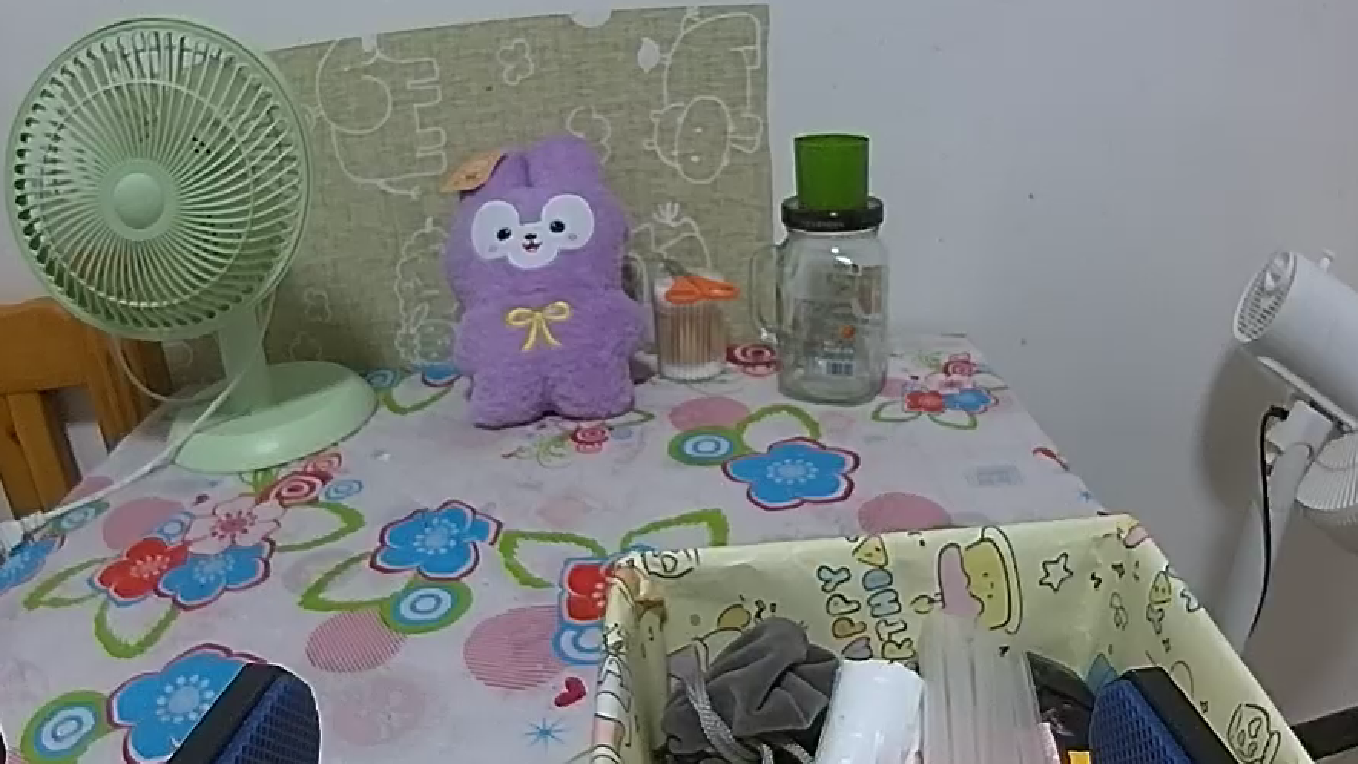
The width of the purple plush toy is 0.122 m.
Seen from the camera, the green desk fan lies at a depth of 0.498 m.
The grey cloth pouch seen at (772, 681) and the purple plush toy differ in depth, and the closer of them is the grey cloth pouch.
